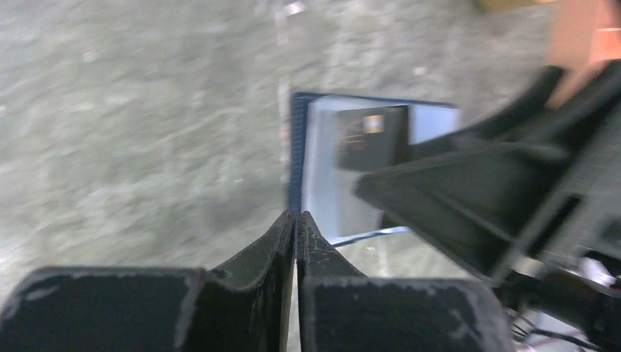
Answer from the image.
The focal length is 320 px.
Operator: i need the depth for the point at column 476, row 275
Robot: 14.4 centimetres
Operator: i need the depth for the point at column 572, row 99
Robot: 12.3 centimetres
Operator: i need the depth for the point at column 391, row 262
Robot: 26.6 centimetres
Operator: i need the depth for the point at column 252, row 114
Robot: 17.7 centimetres
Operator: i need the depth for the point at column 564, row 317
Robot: 39.0 centimetres
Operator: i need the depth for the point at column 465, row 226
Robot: 15.3 centimetres
